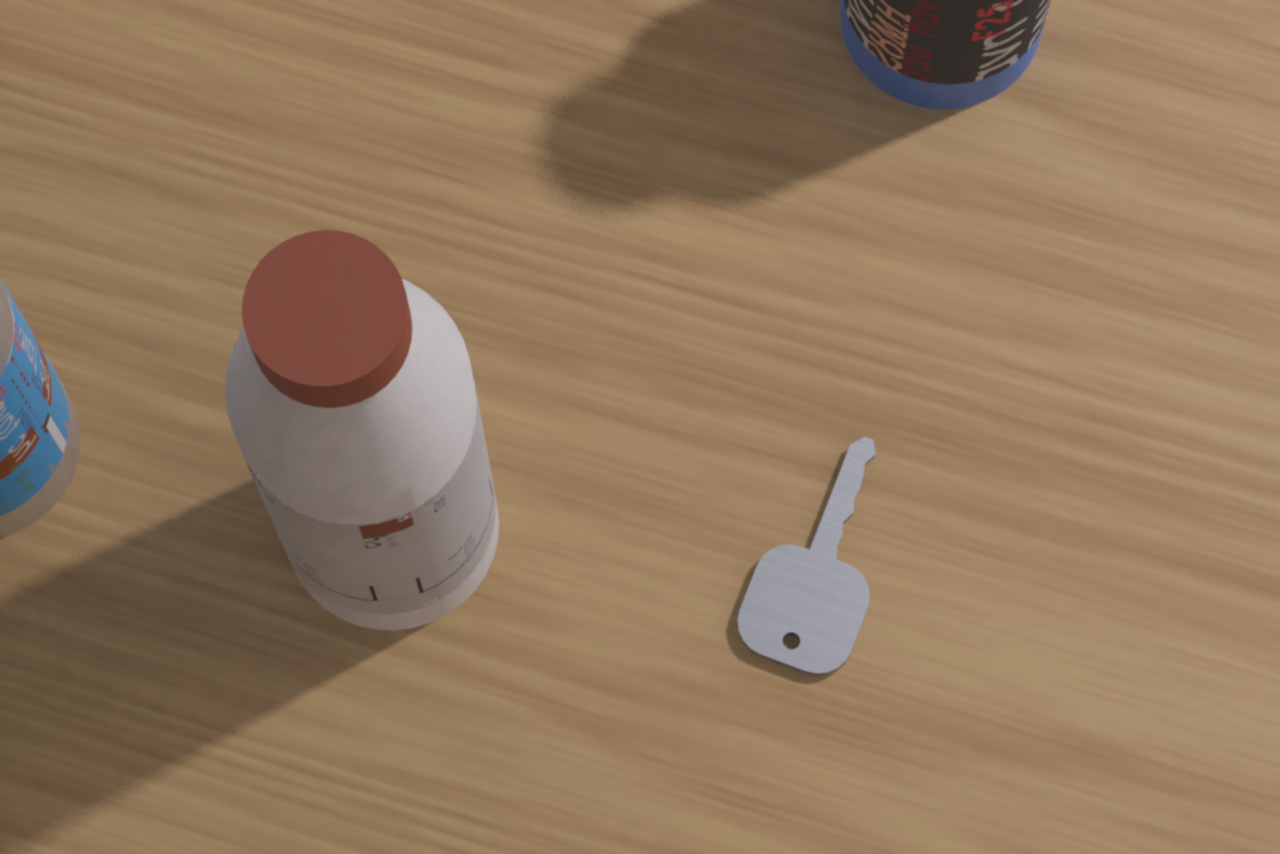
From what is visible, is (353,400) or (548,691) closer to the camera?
(353,400)

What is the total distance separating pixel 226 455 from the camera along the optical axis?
2.379 feet

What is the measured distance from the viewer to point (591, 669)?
71.0 centimetres

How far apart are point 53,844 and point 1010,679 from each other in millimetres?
214

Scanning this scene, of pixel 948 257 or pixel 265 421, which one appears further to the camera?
pixel 948 257

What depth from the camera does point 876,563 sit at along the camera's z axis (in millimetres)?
716

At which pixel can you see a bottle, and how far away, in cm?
(362, 432), 59.7 cm

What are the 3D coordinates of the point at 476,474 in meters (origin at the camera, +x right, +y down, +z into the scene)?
(-0.034, 0.010, 0.653)

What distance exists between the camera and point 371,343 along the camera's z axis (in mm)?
575

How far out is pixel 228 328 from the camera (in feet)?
2.41

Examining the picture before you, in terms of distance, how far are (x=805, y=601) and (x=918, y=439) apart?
0.05 m

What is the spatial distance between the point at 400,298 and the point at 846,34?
206 mm

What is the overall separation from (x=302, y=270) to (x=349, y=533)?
0.07 metres

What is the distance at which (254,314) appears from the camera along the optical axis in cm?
57.7

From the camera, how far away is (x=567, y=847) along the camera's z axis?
0.70m

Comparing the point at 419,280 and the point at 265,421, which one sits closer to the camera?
the point at 265,421

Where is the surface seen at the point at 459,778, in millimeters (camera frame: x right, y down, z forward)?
(-40, 78, 703)

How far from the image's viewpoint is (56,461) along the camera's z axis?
707 millimetres
